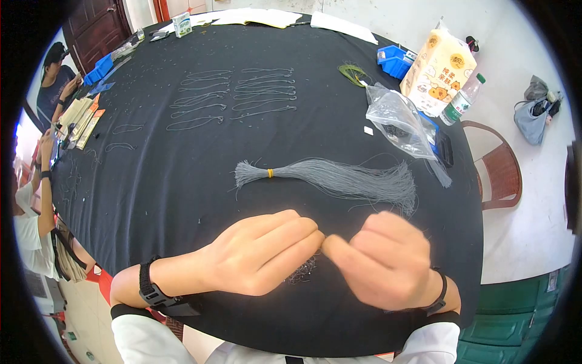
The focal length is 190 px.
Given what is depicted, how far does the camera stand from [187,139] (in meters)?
0.291

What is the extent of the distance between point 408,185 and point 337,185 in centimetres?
15.3

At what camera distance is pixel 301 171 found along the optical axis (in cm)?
29.7

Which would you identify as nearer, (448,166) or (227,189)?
(227,189)

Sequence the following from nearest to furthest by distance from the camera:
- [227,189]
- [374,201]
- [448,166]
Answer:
[227,189]
[374,201]
[448,166]

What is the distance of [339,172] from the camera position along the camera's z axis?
0.307 metres

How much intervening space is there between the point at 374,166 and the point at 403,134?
0.138 metres

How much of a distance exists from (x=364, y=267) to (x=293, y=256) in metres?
0.047

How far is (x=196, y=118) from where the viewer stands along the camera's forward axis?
0.309 metres

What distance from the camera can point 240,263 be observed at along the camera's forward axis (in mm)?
112

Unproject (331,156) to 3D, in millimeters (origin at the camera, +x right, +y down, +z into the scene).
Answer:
(62, -54, 320)

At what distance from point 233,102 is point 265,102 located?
67mm

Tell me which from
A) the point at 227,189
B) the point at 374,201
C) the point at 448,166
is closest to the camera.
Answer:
the point at 227,189

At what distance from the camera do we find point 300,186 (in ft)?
0.952

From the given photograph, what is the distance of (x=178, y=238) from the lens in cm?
23.5

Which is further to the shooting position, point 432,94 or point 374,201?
point 432,94

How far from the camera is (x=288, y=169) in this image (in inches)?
11.52

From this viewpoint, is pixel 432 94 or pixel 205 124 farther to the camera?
pixel 432 94

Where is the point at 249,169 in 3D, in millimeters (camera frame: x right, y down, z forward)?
(-72, -28, 282)

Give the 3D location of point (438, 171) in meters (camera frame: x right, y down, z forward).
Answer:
(0.332, -0.037, 0.341)

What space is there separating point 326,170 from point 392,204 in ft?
0.443

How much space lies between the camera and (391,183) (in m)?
0.314

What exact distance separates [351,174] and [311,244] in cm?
20.9
